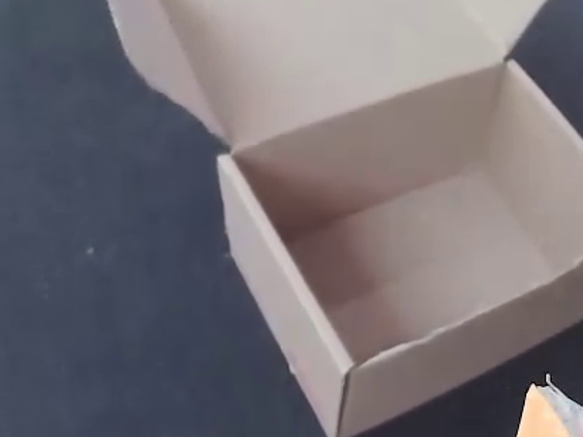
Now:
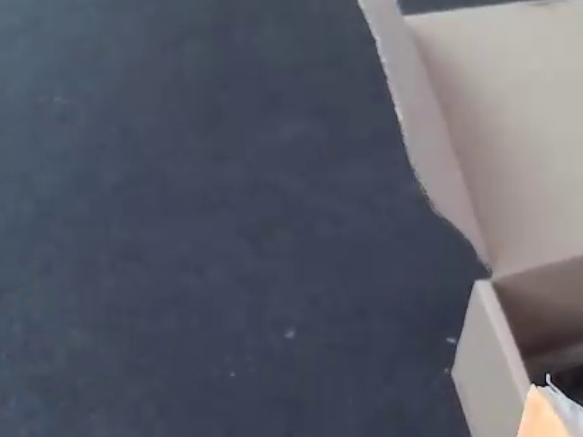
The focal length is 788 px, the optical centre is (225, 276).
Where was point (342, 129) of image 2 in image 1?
[120, 83]
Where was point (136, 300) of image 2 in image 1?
out of view
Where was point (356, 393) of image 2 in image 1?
[152, 288]
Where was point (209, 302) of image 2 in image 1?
[21, 240]
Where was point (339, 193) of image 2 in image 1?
[121, 134]
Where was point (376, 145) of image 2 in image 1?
[150, 90]
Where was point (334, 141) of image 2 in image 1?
[113, 94]
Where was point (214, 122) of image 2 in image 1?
[14, 99]
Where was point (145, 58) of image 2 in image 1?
out of view
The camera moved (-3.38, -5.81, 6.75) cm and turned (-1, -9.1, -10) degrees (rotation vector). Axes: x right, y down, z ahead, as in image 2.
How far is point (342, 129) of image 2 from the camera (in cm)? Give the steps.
Same point in image 1: (120, 83)
Lens distortion: too large to triangulate
Estimated depth ≈ 45.7 cm
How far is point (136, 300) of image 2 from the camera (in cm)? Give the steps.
Same point in image 1: out of view, so can't triangulate
Estimated depth ≈ 41.0 cm
